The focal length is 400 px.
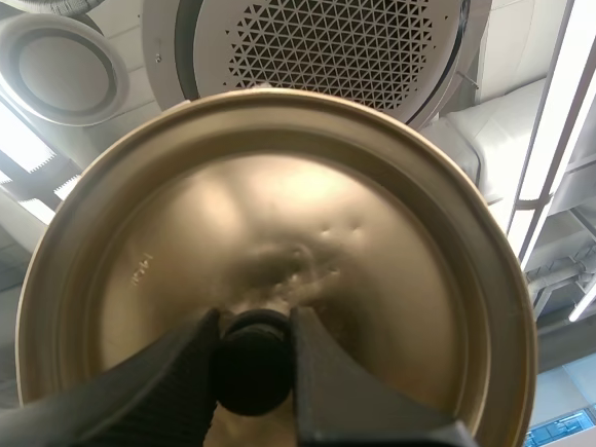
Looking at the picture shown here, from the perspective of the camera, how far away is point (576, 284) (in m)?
3.09

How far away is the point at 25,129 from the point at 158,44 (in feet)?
2.29

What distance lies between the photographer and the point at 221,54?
2.552 feet

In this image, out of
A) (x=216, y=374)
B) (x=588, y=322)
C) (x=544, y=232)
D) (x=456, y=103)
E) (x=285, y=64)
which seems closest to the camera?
(x=216, y=374)

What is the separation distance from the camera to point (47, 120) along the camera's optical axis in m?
1.24

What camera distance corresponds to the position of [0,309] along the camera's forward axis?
83.73 inches

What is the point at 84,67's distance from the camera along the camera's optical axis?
3.494ft

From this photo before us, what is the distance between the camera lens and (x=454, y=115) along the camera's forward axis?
1790 millimetres

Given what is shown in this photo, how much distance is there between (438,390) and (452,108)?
73.32 inches

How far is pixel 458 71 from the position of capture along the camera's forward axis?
1.04 m

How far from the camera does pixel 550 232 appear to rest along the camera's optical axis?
2648 mm

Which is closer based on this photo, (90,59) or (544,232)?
(90,59)

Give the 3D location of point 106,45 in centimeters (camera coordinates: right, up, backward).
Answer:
(-50.6, 47.0, -104.9)

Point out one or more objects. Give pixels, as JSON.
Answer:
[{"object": "gold lid", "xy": [275, 258]}]

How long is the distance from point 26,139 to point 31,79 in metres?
0.19

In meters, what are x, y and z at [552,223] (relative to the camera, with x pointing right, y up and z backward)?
(1.717, 0.000, -2.675)

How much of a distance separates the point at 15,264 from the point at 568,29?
257.6 centimetres

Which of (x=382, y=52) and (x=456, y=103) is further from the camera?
(x=456, y=103)
